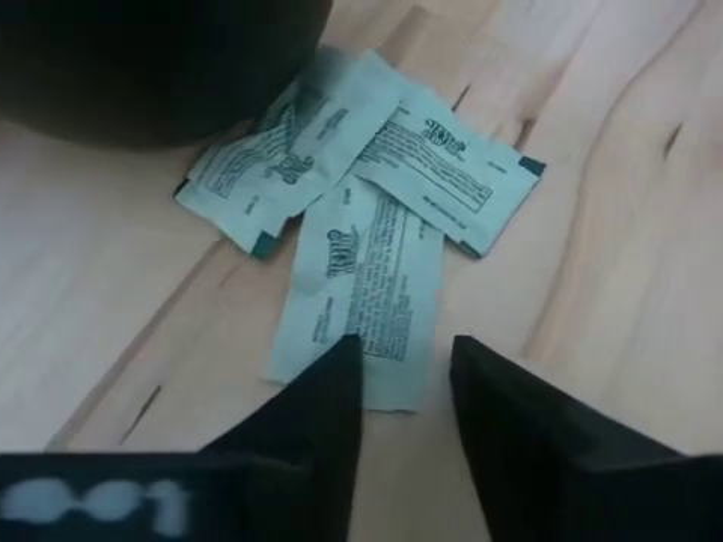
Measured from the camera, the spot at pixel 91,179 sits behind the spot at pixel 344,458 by 3.7 cm.
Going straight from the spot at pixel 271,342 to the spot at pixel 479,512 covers 5.2 cm.
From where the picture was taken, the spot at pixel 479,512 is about 9.0 cm away.
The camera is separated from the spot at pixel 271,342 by 10.0 cm.
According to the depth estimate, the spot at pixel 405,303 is 10.2 cm from the camera.
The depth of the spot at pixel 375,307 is 10.2 cm.
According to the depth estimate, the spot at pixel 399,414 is 9.6 cm from the camera.
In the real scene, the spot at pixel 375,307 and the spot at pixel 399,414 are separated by 2.2 cm, point to point.
